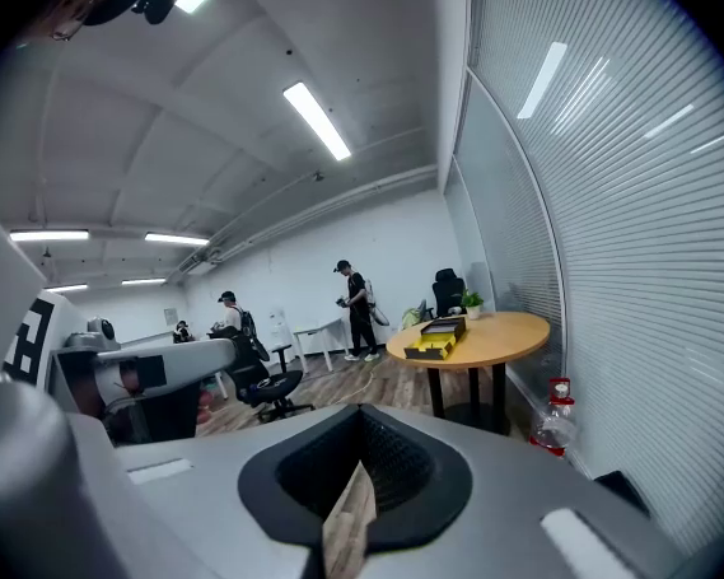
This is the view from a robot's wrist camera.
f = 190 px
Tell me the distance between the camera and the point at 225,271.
around 15.1 feet
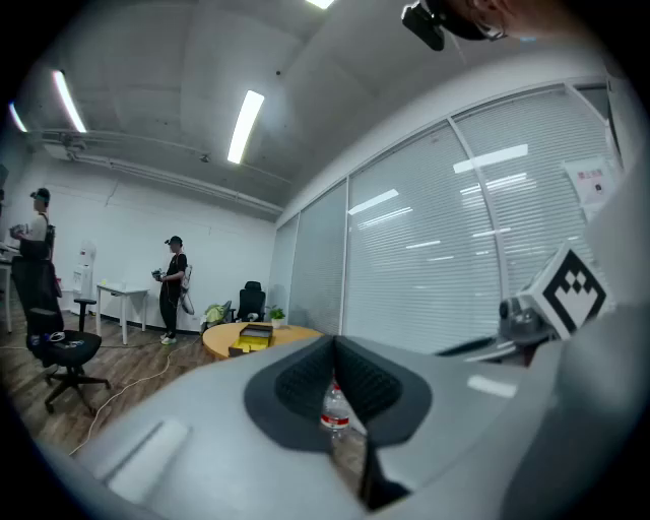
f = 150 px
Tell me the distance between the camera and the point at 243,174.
around 9.1 feet
